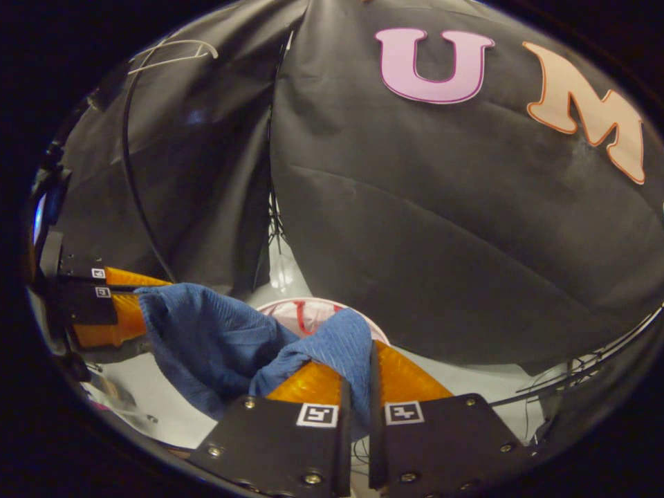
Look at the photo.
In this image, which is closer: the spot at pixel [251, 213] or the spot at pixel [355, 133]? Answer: the spot at pixel [355, 133]
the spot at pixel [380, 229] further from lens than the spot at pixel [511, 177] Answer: yep
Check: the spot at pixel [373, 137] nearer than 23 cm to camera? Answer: nope
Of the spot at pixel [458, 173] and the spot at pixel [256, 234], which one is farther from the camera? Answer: the spot at pixel [256, 234]
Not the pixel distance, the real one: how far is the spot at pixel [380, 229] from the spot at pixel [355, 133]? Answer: about 28.7 cm
